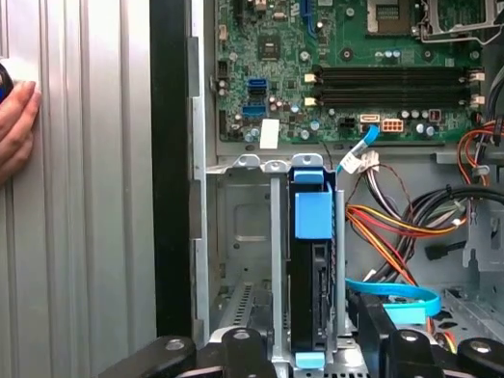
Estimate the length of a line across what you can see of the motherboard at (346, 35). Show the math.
Actual span ≈ 23.5 cm
Opposite edges: (217, 35), (481, 35)
Apparent span = 481 - 217 = 264 px
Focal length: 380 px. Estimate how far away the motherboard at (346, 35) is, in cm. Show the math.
Depth = focal length × actual span / apparent span = 380 × 23.5 / 264 = 33.8 cm
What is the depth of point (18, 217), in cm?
37.1
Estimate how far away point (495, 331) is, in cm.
28.3
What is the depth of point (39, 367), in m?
0.38
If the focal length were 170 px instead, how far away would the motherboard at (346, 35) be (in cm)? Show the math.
Depth = focal length × actual span / apparent span = 170 × 23.5 / 264 = 15.1 cm
